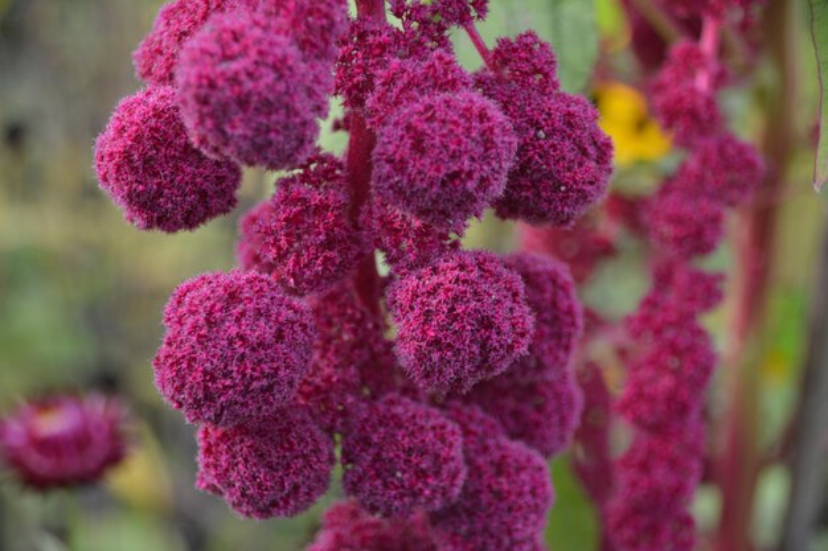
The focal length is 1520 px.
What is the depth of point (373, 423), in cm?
42.5
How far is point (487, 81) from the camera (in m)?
0.420
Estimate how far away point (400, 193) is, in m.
0.389
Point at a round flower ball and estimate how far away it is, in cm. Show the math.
Pixel: (232, 348)
Endpoints: (165, 398), (295, 300)
Size in pixels = sqrt((295 - 165)**2 + (398 - 300)**2) = 163 px
Physical size ~ 4.2 cm
Distance = focal length * physical size / size in pixels = 1520 * 4.2 / 163 = 39.2 cm
